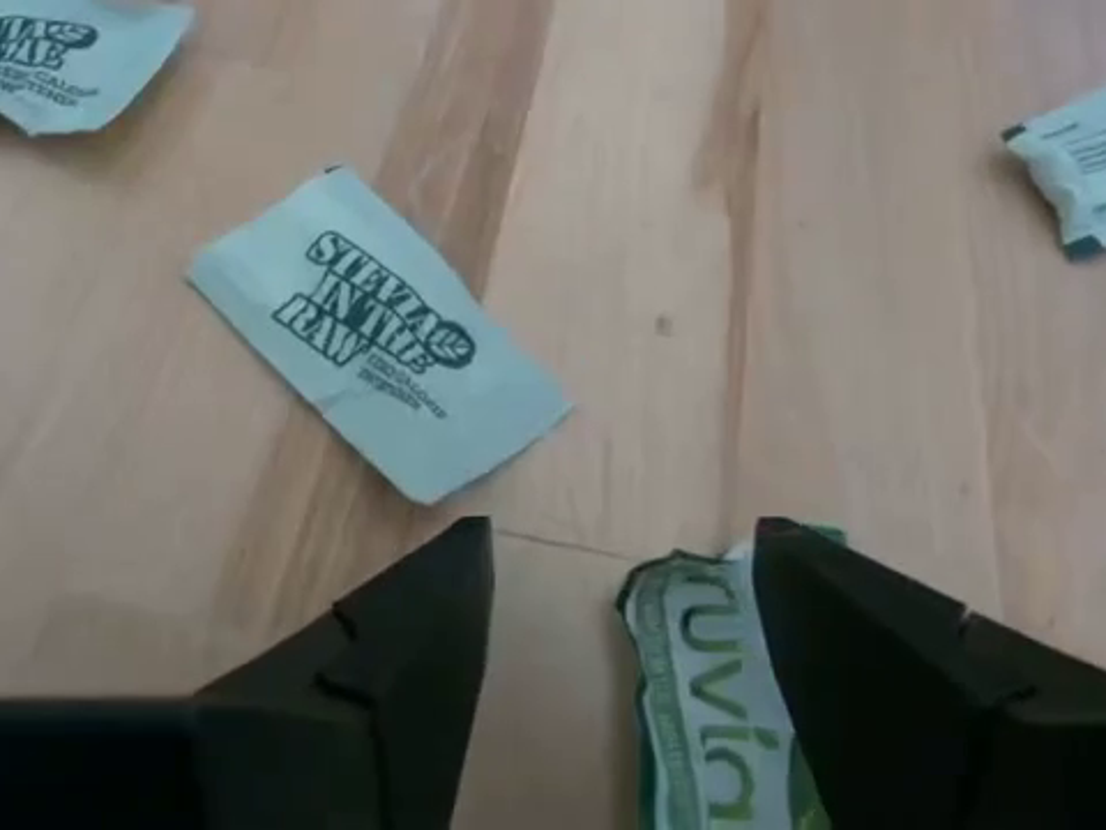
[request] Give the true size of the Stevia sachet at pixel (376, 363) along its longest axis. (in millimeters)
[reply] 61 mm or so.
[request] Ignore everything else; how wide is the Stevia sachet at pixel (376, 363), in millimeters?
[reply] 34 mm wide.
[request] depth from camera for the Stevia sachet at pixel (376, 363)
(in millimeters)
[reply] Estimated at 122 mm.
[request] I want to know how far the Truvia sachet at pixel (703, 695) is from the Stevia sachet at pixel (376, 363). (in millimeters)
[reply] The distance is about 72 mm.
